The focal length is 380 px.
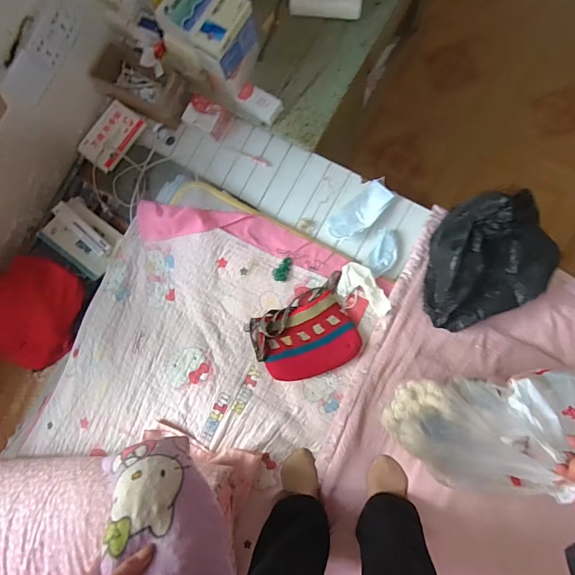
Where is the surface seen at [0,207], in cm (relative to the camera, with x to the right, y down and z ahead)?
(-69.7, -19.4, 91.3)

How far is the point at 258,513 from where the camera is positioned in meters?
0.885

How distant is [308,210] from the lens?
95.2 cm

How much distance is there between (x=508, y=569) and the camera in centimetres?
80.1

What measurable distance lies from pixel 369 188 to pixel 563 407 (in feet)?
1.988

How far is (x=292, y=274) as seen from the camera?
92.4cm

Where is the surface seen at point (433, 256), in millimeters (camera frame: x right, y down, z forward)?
(329, -69, 849)

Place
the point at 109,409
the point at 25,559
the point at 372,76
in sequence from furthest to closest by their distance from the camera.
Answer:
the point at 372,76, the point at 109,409, the point at 25,559

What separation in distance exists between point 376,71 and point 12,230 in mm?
1442

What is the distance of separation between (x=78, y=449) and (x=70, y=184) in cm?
68.4

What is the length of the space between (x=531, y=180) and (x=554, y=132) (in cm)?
20.8

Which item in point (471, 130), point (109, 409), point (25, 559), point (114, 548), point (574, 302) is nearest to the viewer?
point (114, 548)

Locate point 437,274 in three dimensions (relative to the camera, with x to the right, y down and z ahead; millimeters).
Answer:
(337, -29, 846)

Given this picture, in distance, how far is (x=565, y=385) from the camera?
587mm

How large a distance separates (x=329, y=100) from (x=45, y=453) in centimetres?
111.9

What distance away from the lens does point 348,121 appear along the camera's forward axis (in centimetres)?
110.0

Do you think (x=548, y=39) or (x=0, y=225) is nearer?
(x=0, y=225)

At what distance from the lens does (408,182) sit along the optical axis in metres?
1.560

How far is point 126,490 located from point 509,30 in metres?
2.132

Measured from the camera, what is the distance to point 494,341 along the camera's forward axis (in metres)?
0.841

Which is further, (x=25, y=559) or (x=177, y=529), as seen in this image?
(x=25, y=559)

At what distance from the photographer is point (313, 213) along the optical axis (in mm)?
948

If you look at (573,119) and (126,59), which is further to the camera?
(573,119)
